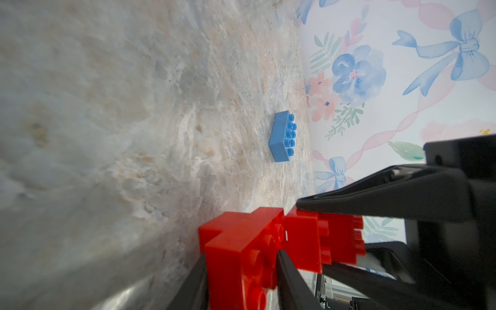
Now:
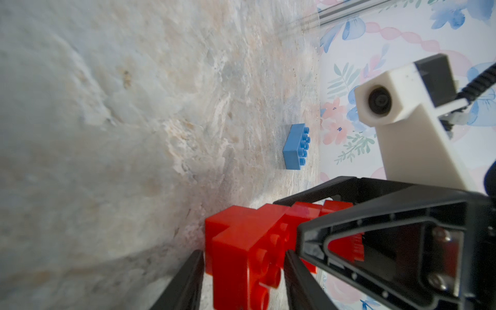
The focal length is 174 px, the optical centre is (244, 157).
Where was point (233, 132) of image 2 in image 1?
[206, 146]
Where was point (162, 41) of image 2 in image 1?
[85, 68]
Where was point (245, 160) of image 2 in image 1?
[225, 171]
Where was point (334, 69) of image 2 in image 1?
[315, 41]
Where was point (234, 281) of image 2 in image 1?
moved
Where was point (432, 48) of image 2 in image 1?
[413, 3]
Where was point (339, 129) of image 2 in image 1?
[327, 103]
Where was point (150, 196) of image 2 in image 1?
[108, 259]
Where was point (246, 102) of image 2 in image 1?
[217, 107]
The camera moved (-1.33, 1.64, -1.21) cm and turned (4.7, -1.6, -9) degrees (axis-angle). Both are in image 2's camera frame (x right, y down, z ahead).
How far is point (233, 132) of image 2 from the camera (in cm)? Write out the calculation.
Same point in image 1: (206, 146)
Lens distortion: small
Without the rotation = (206, 146) rotated by (-4.7, 1.6, 9) degrees = (212, 155)
Parallax in y = 155 - 132 = 23 px
Pixels from centre = 155 - 157 = -2 px
Depth = (focal length * move down - pixels from centre * move ahead) / parallax = (174 * 1.64 - (-2) * (-1.21)) / 23 = (285.36 - 2.42) / 23 = 282.94 / 23 = 12.3 cm
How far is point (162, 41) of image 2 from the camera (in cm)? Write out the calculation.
Same point in image 1: (85, 68)
Lens distortion: small, but non-square pixels can throw off triangulation
Depth: about 7.9 cm
